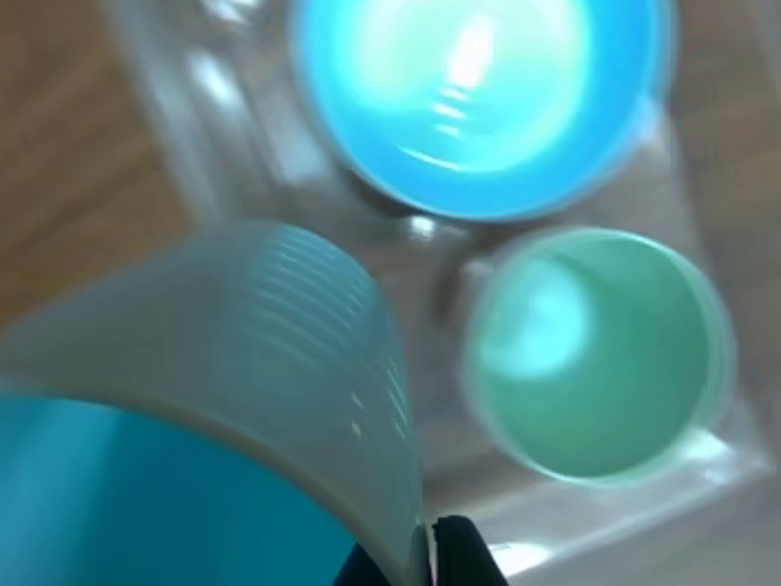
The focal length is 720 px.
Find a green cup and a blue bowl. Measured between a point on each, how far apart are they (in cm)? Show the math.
Green cup: at (596, 328), depth ≈ 26.2 cm
Blue bowl: at (483, 18), depth ≈ 27.4 cm
Gap across the image ≈ 12.4 cm
Depth gap = 27.4 - 26.2 = 1.2 cm
Straight-line distance = √(gap across the image² + depth gap²) = √(12.4² + 1.2²) = 12.5 cm
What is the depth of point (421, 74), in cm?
27.5
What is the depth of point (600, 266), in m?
0.245
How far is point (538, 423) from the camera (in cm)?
25.3
